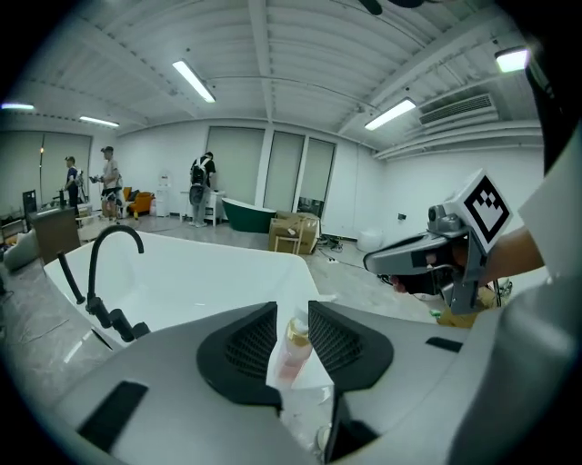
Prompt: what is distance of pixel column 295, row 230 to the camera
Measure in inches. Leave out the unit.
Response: 80

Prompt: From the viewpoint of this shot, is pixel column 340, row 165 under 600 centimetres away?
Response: Yes

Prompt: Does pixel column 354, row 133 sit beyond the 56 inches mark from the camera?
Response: Yes

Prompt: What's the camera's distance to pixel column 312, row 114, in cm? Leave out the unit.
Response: 247

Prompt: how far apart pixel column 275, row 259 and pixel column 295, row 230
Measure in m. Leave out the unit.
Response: 1.17

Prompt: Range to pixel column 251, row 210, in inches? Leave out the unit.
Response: 111

